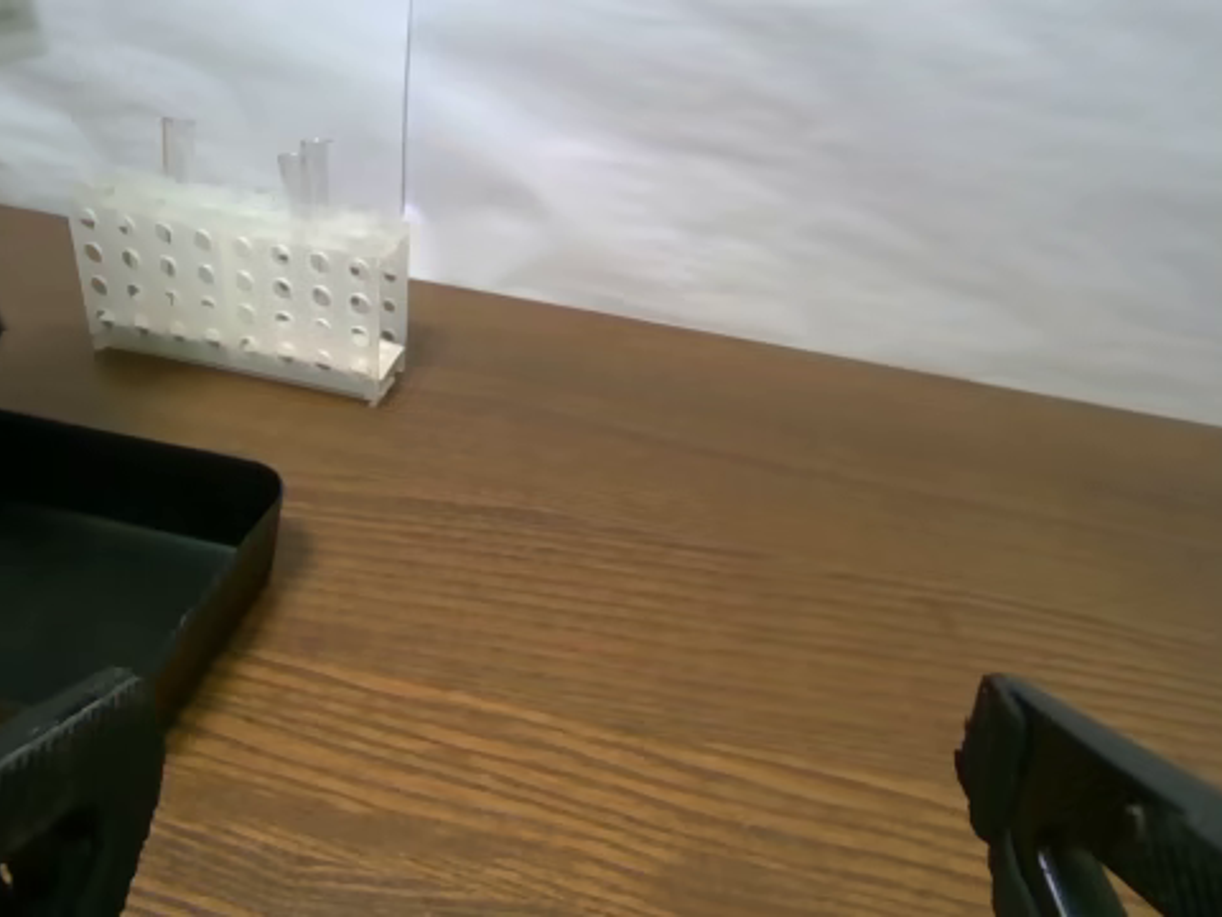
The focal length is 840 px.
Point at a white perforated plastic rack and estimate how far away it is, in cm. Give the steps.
Position in the image: (248, 281)
Edges: (71, 226), (405, 294)
Apparent span = sqrt((405 - 71)^2 + (294 - 226)^2) = 341 px
Physical span: about 18.9 cm
Distance from the camera = focal length * physical span / apparent span = 840 * 18.9 / 341 = 46.6 cm
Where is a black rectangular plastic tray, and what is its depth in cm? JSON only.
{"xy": [11, 551], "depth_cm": 34.8}
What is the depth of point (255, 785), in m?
0.276
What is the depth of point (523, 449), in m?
0.466
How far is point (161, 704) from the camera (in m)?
0.272
